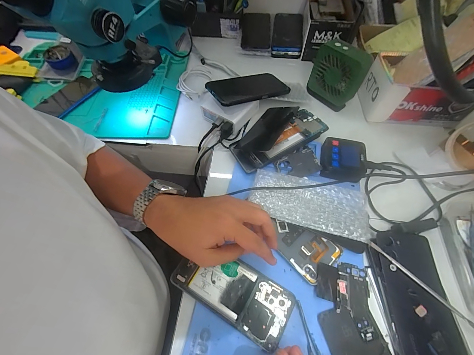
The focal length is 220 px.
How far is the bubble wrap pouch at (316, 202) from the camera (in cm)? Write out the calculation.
Edges: (248, 198), (371, 229)
Actual span across the line of sight ~ 19.4 cm
Span in pixels = sqrt((371 - 248)**2 + (229 - 198)**2) = 127 px
Distance from the camera = focal length * actual span / span in pixels = 220 * 19.4 / 127 = 33.6 cm
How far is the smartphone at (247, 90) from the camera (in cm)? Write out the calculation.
Edges: (212, 95), (284, 83)
Actual span across the line of sight ~ 14.6 cm
Span in pixels = sqrt((284 - 212)**2 + (95 - 83)**2) = 73 px
Distance from the camera = focal length * actual span / span in pixels = 220 * 14.6 / 73 = 44.0 cm
